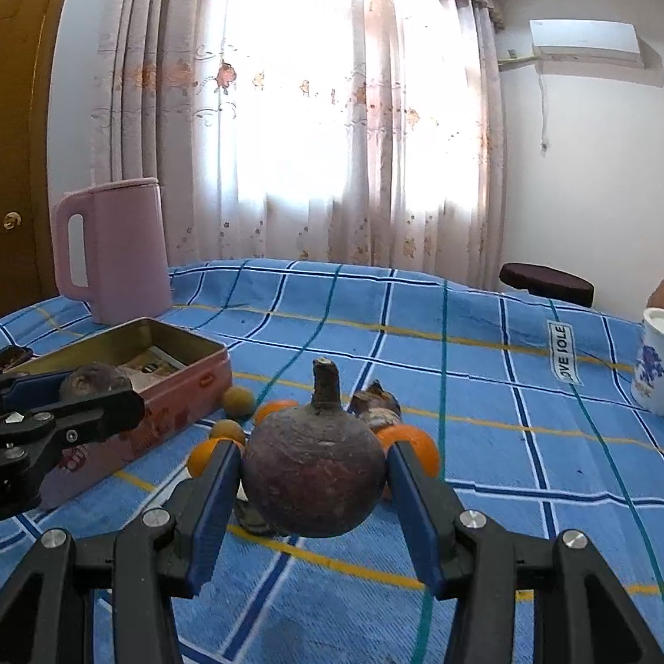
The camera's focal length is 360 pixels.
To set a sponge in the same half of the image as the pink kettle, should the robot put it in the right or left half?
left

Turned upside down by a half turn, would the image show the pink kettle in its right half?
yes

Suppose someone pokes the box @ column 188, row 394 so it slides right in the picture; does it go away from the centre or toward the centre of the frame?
toward the centre

